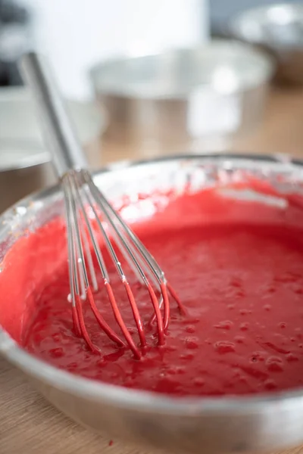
From the lens, the blurred metal bowl in background located at (184, 94) is about 1036mm away.
Measured from the camera, the closer of the whisk handle and point (234, 53) is the whisk handle.
The camera is separated from point (96, 284) by 786mm.
Looking at point (155, 30) and the whisk located at (91, 231), what sits nearer the lens is the whisk located at (91, 231).
Point (203, 157) sits 859mm from the camera.
